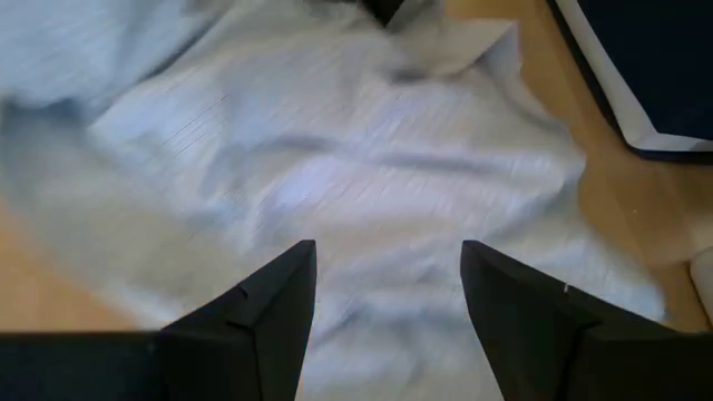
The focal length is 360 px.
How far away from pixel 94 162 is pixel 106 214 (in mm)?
31

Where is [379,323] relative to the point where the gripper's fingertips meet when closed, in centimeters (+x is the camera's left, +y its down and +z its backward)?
(-0.1, 4.2, -7.0)

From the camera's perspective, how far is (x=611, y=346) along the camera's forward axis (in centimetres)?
5.4

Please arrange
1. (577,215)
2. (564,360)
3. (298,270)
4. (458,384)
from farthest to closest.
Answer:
(577,215)
(458,384)
(298,270)
(564,360)

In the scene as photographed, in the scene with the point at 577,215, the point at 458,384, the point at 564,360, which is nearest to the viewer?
the point at 564,360

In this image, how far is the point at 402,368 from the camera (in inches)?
6.84

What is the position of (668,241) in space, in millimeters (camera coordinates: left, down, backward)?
(-215, 27, -246)

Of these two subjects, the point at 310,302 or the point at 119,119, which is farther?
the point at 119,119

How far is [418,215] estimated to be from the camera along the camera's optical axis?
0.199 metres

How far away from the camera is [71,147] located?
0.603 ft

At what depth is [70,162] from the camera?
7.11 inches

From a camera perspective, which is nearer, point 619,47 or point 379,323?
point 379,323

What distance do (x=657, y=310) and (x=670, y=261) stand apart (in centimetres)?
4.4

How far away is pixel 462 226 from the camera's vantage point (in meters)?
0.201

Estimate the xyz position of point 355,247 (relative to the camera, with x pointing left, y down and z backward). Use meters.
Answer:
(0.000, 0.025, -0.193)

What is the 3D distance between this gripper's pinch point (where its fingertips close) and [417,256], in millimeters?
84

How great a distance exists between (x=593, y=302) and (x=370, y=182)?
138 mm

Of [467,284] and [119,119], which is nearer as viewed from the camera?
[467,284]

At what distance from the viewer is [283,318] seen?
75 mm

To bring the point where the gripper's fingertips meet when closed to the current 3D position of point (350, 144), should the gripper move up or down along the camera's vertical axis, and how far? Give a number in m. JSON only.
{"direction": "up", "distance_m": 0.051}

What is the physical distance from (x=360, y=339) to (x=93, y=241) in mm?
134

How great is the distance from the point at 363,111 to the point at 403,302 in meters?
0.108

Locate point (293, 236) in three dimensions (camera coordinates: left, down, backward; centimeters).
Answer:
(3.3, 1.9, -19.1)

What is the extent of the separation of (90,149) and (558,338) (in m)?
0.218

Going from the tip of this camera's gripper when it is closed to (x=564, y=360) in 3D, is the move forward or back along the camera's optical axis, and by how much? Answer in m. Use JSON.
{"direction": "back", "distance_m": 0.046}

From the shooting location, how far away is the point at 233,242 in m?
0.184

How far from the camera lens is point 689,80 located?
232 millimetres
